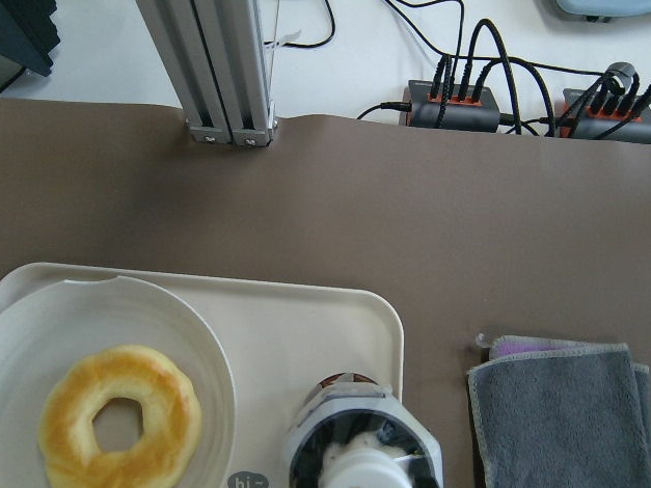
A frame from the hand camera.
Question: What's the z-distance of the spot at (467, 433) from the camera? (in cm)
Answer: 35.4 cm.

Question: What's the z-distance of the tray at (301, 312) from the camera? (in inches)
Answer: 14.6 in.

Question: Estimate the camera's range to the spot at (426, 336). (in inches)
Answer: 14.6 in.

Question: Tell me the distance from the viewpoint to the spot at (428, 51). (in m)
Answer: 0.552 m.

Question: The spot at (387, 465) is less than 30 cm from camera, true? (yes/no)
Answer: Yes.

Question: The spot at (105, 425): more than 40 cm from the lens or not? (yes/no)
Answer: No.

